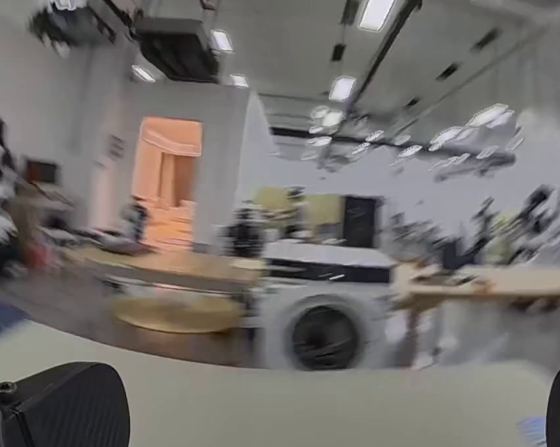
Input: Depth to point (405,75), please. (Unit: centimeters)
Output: Depth: 836.4 cm.
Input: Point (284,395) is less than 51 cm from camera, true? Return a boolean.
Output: False
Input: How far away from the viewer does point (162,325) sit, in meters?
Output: Its depth is about 1.782 m.
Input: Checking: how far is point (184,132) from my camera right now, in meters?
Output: The camera is 6.713 m from point (184,132).
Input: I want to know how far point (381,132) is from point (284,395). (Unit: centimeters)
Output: Approximately 822.8 cm.
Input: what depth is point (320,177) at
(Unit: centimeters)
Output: It's roughly 839.7 cm from the lens.
